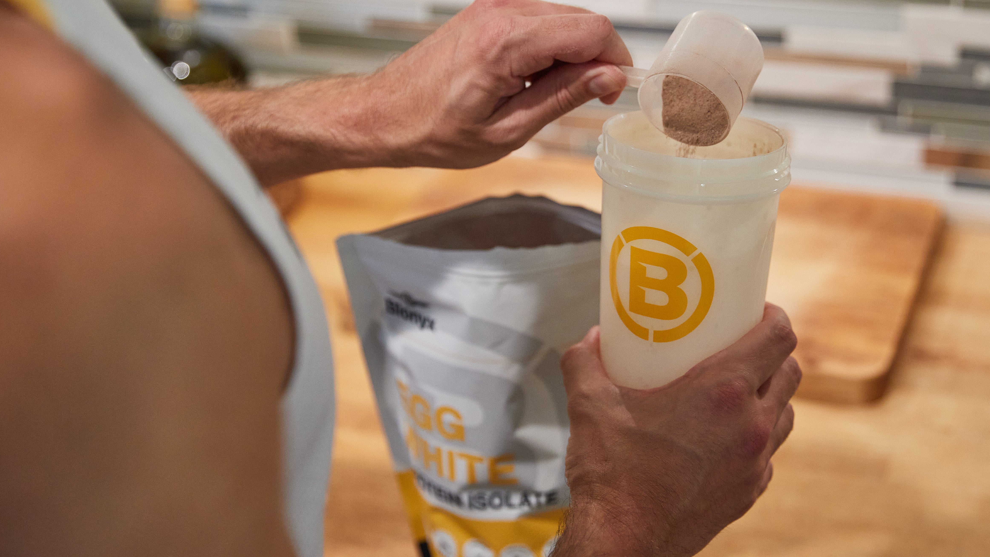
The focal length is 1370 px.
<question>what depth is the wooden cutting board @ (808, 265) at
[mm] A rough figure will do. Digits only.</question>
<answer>1031</answer>
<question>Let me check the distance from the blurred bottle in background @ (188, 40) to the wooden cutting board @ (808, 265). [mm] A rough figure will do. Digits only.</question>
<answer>597</answer>
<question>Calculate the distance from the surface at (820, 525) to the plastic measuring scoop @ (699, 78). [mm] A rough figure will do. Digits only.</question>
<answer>310</answer>
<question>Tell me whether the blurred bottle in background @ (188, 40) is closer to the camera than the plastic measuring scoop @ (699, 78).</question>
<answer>no</answer>
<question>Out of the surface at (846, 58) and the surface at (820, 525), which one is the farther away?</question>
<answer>surface at (846, 58)</answer>
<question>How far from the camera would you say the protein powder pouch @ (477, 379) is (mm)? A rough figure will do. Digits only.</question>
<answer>721</answer>
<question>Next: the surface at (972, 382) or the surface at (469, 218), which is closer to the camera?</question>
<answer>surface at (469, 218)</answer>
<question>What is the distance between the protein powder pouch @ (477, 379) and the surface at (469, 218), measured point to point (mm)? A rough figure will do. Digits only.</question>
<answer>97</answer>
